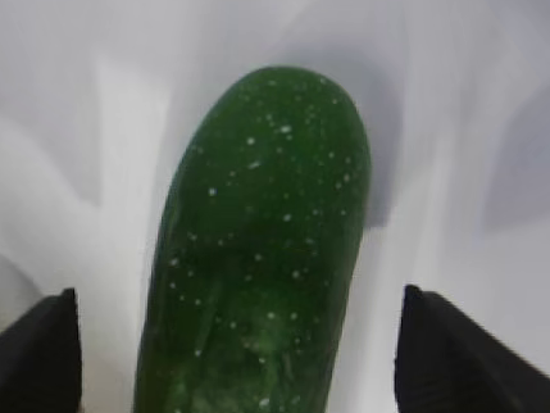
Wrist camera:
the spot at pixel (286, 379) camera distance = 119 mm.
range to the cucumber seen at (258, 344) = 117 mm.
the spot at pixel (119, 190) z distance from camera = 155 mm.
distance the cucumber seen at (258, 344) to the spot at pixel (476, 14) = 87 mm.
